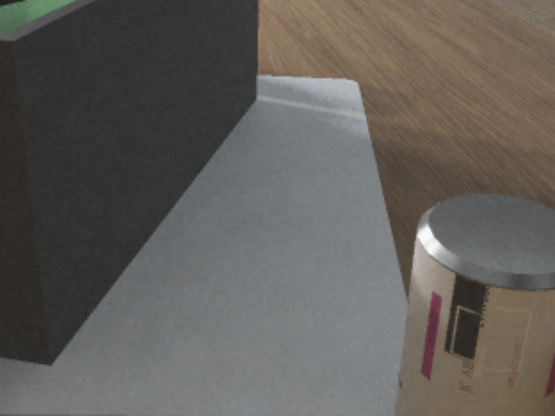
In this image, the depth of the spot at pixel (401,288) is roughly 47 cm.
In this image, the depth of the can @ (490,335) is roughly 30 cm.
For the spot at pixel (385,399) versus the spot at pixel (493,390), closer to the camera is the spot at pixel (493,390).
Given the spot at pixel (136,253) and the spot at pixel (417,409), the farther one from the lens is the spot at pixel (136,253).
The spot at pixel (438,290) appears at a camera distance of 31 cm.
The picture puts the spot at pixel (251,54) at a depth of 70 cm.
